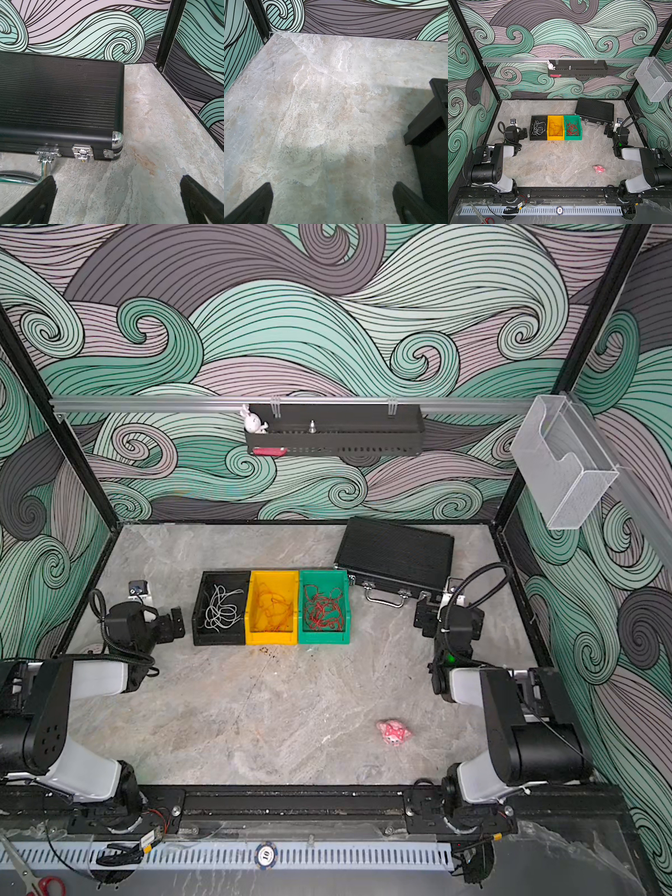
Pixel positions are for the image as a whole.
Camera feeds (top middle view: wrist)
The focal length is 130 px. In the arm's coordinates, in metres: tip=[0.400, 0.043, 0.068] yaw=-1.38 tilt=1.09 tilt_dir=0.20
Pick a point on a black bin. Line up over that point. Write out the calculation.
Black bin: at (443, 155)
Spot straight below the gripper: (333, 196)
Error right in the image ≈ 0.101 m
Error up in the image ≈ 0.024 m
Image right, in the arm's axes = (cos(yaw), sin(yaw)) = (cos(-1.38), sin(-1.38)) = (0.190, -0.982)
Image up, in the arm's axes = (-sin(yaw), cos(yaw)) = (0.982, 0.190)
Move = error right * image right + error up * image up = 0.101 * (0.190, -0.982) + 0.024 * (0.982, 0.190) = (0.043, -0.095) m
New position = tip + move = (0.400, 0.043) + (0.043, -0.095) = (0.443, -0.052) m
Distance to move = sqrt(0.043^2 + (-0.095)^2) = 0.104 m
Lined up already (within 0.02 m)? 0.104 >= 0.02, so no
